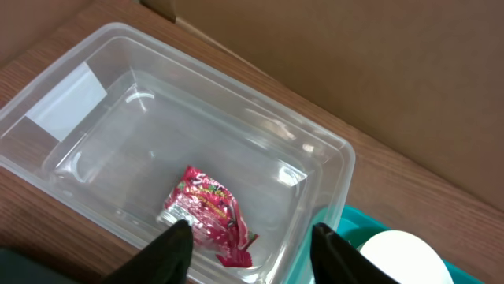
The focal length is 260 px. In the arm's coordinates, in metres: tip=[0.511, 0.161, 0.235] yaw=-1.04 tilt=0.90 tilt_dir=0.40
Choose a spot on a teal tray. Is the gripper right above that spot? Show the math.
Teal tray: at (359, 227)
Going straight down, the gripper lands at: (219, 250)
Offset right in the image ≈ 0.184 m
Offset up in the image ≈ 0.031 m
Image right, in the arm's axes = (cos(yaw), sin(yaw)) = (cos(-1.04), sin(-1.04)) = (0.506, -0.862)
Image up, in the arm's axes = (-sin(yaw), cos(yaw)) = (0.862, 0.506)
Move = offset right * image right + offset up * image up = 0.184 * (0.506, -0.862) + 0.031 * (0.862, 0.506) = (0.120, -0.143) m
Goal = tip + move = (0.511, 0.161) + (0.120, -0.143) = (0.631, 0.018) m
Distance to move = sqrt(0.120^2 + (-0.143)^2) = 0.187 m
Lined up (within 0.02 m)? 0.187 >= 0.02, so no
